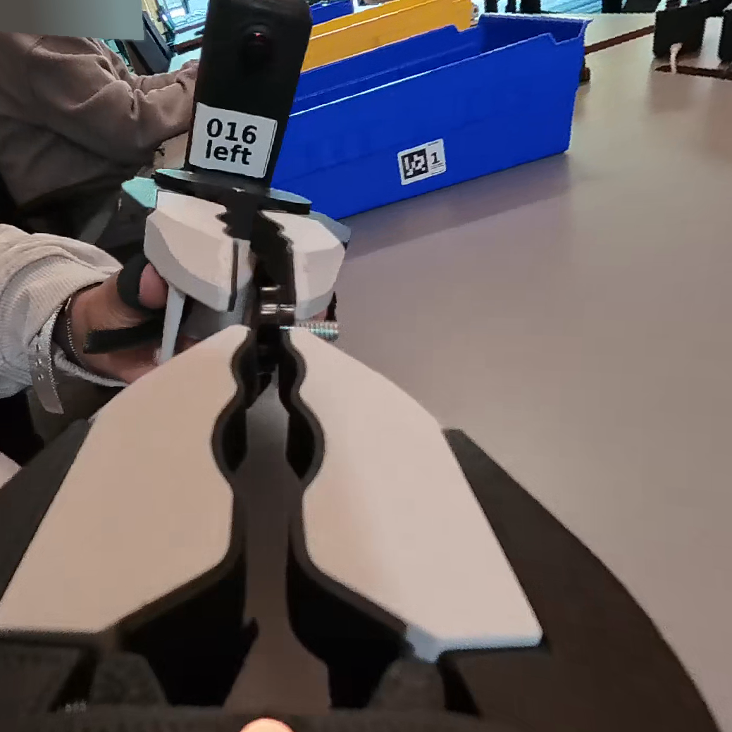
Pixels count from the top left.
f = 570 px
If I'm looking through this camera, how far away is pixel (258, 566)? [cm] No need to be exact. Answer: The camera is 24 centimetres from pixel (258, 566).
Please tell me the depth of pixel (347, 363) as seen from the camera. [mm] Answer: 117 millimetres from the camera.
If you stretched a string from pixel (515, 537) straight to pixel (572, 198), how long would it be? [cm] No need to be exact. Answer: approx 44 centimetres
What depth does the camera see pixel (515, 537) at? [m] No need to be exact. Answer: Pixel (515, 537) sits about 0.08 metres away.
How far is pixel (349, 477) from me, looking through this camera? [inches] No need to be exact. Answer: 3 inches from the camera.
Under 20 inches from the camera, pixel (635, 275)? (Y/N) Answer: Y
